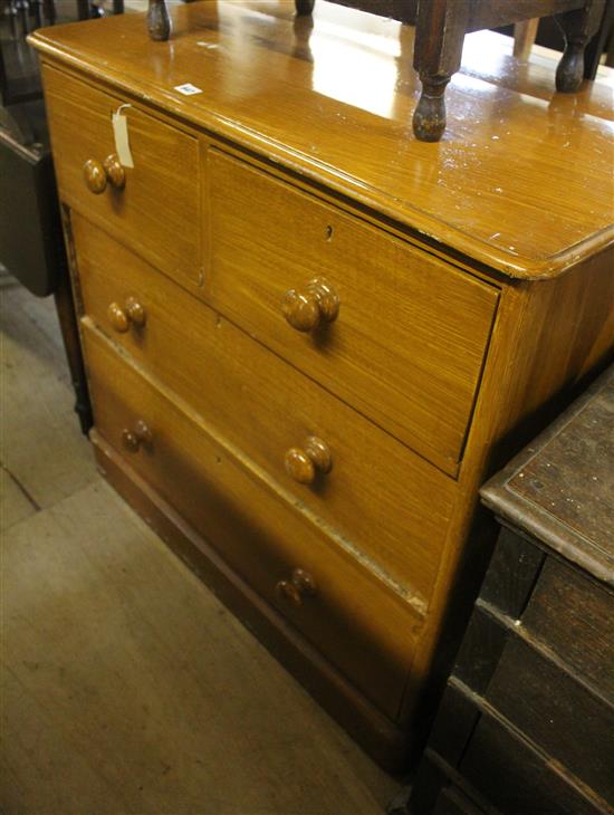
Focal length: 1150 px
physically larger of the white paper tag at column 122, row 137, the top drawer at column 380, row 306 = top drawer
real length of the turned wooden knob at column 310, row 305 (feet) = 0.2
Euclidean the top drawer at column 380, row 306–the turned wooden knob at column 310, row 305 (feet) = 0.3
